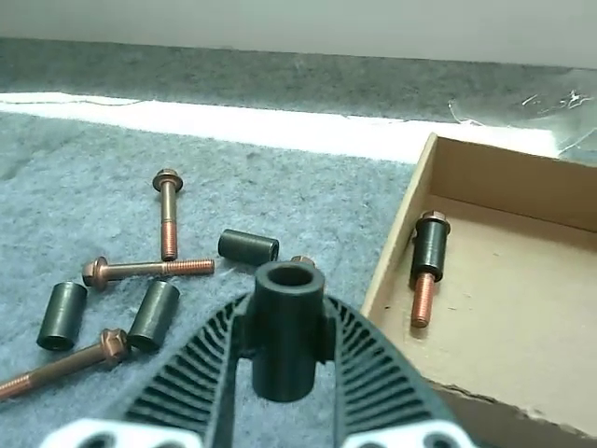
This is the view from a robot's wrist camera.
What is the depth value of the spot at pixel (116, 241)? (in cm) ~28.2 cm
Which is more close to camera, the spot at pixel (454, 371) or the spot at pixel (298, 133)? The spot at pixel (454, 371)
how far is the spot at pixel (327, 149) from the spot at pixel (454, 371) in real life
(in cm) ~19.4 cm
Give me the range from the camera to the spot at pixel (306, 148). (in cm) ~34.1 cm
